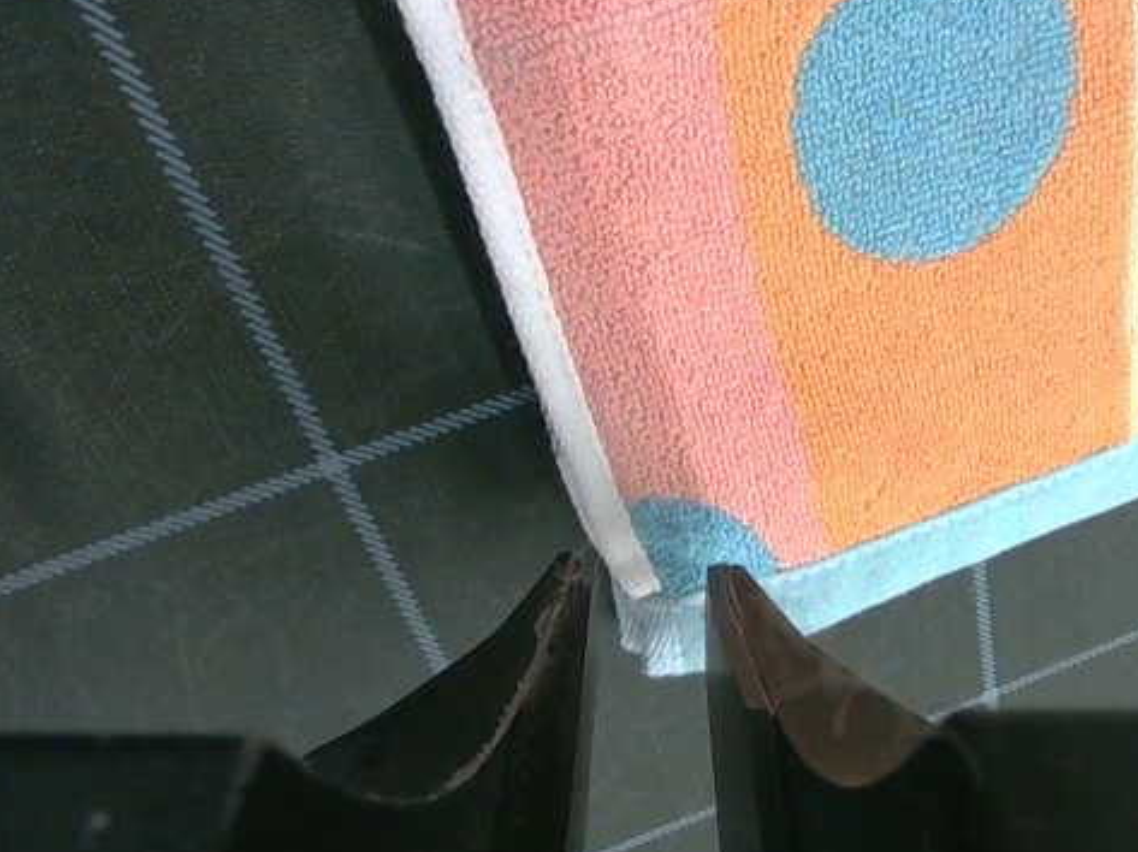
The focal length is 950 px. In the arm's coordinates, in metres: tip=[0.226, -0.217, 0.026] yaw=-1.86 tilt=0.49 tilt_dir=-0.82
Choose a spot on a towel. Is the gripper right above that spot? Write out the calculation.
Towel: pixel (910, 249)
Going straight down, the gripper lands at: (643, 572)
Error right in the picture ≈ 0.041 m
Error up in the picture ≈ 0.050 m
Picture right, in the arm's axes = (cos(yaw), sin(yaw)) = (cos(-1.86), sin(-1.86)) = (-0.285, -0.958)
Picture up, in the arm's axes = (-sin(yaw), cos(yaw)) = (0.958, -0.285)
Move = error right · picture right + error up · picture up = 0.041 · (-0.285, -0.958) + 0.050 · (0.958, -0.285) = (0.036, -0.054) m
Goal = tip + move = (0.226, -0.217) + (0.036, -0.054) = (0.262, -0.271) m
Length of the move = √(0.036² + (-0.054)²) = 0.065 m
Lined up (within 0.02 m)? 0.065 ≥ 0.02, so no
